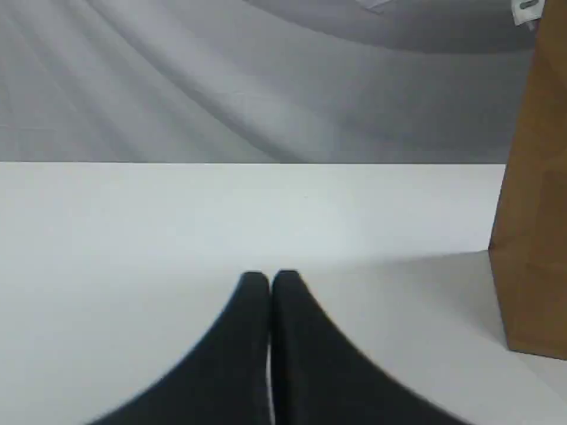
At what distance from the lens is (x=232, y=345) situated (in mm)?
84

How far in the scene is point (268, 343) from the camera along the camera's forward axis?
0.096 metres

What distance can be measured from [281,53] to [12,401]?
2.753ft

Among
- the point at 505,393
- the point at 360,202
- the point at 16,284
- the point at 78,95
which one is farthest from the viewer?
the point at 78,95

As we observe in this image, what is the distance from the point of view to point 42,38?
38.24 inches

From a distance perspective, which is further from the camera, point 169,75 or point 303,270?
point 169,75

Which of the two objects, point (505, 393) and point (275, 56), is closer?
point (505, 393)

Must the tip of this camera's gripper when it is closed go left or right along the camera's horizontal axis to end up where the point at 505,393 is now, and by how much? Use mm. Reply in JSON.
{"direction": "right", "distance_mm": 148}

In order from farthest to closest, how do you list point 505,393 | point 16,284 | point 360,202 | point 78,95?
point 78,95, point 360,202, point 16,284, point 505,393

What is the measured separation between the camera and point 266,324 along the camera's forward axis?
9.3 cm

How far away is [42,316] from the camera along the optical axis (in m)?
0.423

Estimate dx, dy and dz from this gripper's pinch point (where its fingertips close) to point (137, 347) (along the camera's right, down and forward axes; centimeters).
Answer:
(-10.4, 7.7, 27.2)

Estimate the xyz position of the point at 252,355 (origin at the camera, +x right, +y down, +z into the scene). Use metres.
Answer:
(-0.005, 0.021, 0.082)

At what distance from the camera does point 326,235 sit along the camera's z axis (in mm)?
535

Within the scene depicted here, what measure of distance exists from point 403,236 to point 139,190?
30.4cm

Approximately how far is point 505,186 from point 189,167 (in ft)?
1.237

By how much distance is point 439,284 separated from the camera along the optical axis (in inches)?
18.35

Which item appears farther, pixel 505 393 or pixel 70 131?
pixel 70 131

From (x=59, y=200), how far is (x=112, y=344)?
0.844 ft

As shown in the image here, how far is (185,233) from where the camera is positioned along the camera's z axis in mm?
535

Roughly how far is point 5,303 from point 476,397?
365 mm

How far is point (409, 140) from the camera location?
1155 mm

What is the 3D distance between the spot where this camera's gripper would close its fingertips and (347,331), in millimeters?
303

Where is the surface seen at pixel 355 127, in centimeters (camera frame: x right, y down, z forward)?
(15.5, -18.3, 113.6)

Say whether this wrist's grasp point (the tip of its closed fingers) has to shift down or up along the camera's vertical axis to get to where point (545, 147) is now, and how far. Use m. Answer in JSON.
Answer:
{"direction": "up", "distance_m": 0.066}

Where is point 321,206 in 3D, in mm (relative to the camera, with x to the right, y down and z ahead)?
(41, -7, 587)

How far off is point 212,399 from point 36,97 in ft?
3.596
